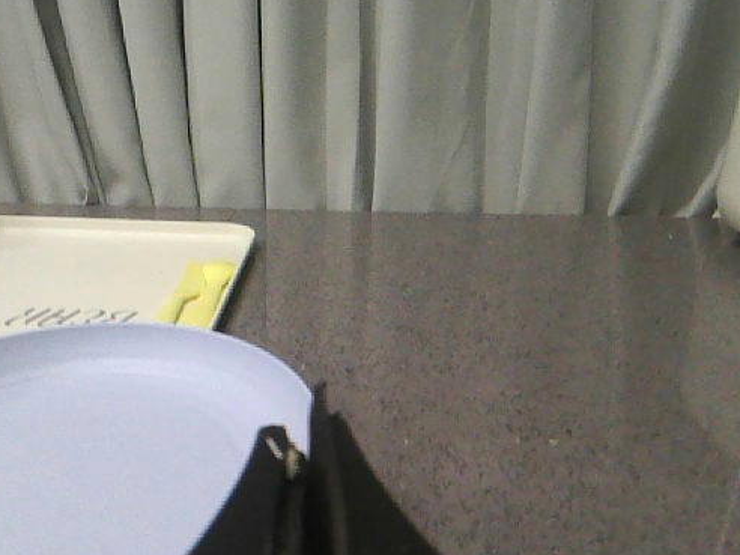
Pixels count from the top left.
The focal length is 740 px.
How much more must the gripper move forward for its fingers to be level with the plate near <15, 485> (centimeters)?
18.4

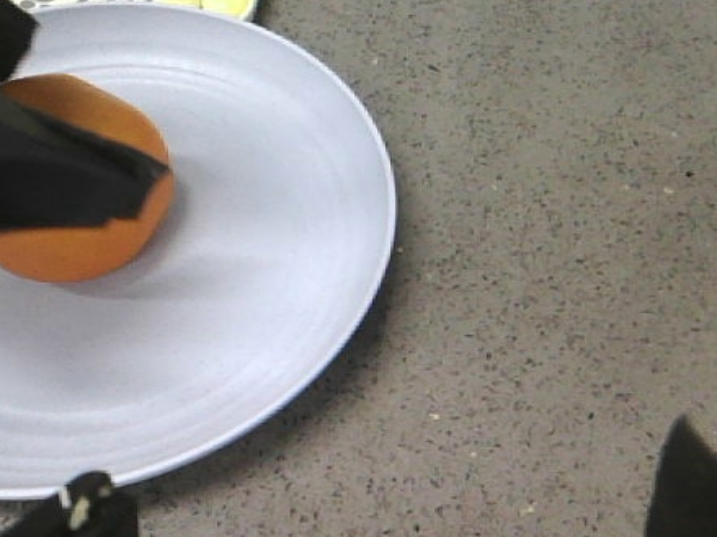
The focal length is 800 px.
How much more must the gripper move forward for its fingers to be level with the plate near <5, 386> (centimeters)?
15.3

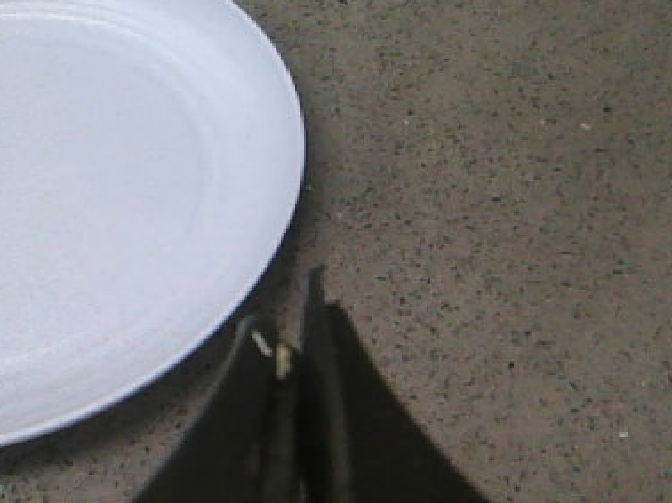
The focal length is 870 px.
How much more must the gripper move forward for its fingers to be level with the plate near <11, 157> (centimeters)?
21.5

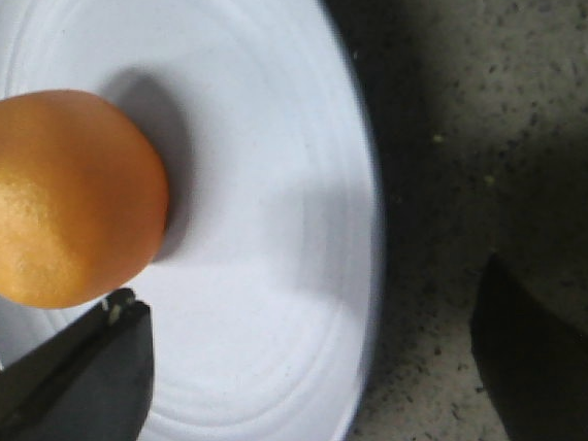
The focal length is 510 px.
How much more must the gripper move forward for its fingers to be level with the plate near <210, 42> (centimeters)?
7.8

